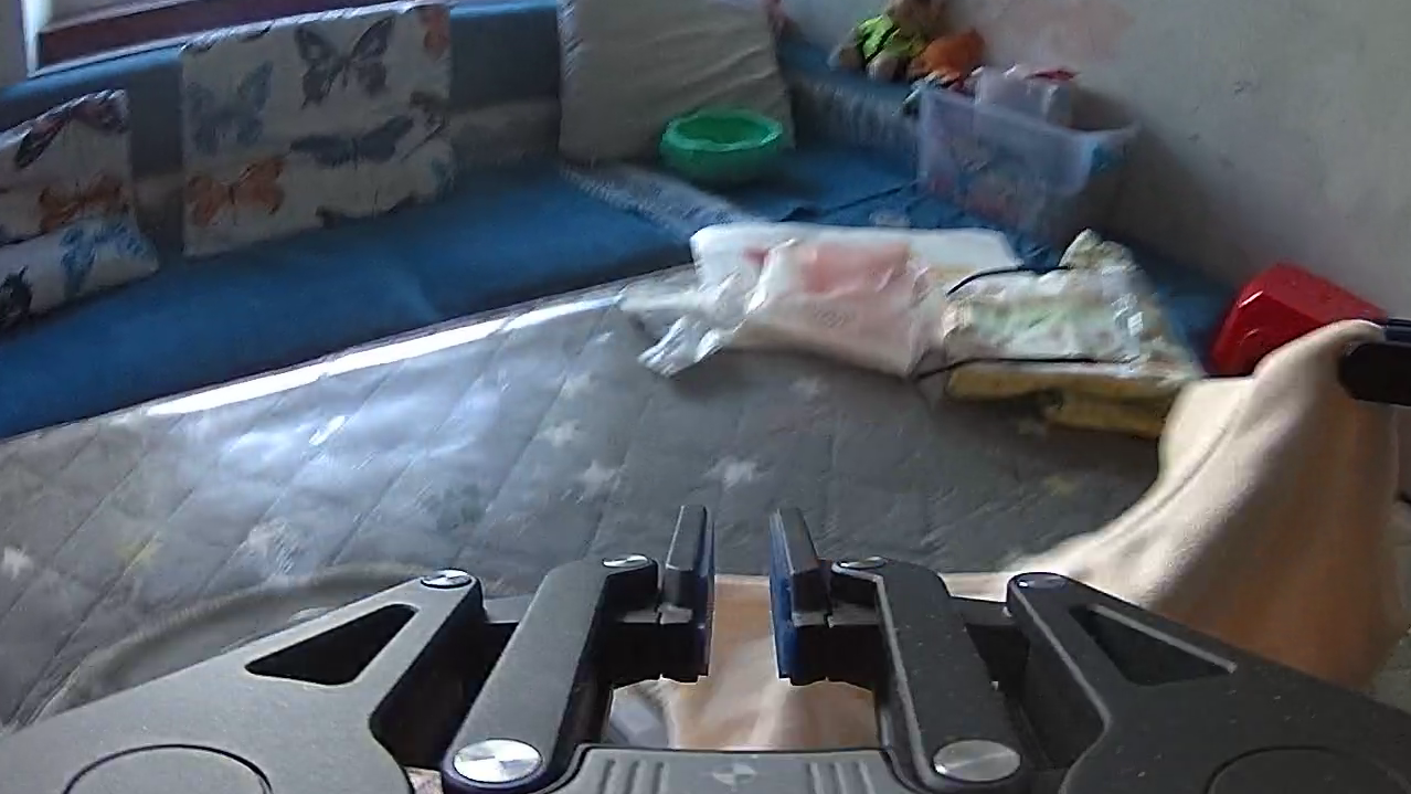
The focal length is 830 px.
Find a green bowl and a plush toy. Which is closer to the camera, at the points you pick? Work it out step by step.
Green bowl: pixel (711, 146), depth ≈ 167.8 cm
Plush toy: pixel (883, 46), depth ≈ 195.8 cm
Comparison: 167.8 < 195.8
Closer: green bowl
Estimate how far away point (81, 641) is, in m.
0.262
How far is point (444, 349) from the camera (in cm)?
51.4
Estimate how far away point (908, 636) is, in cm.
8.3
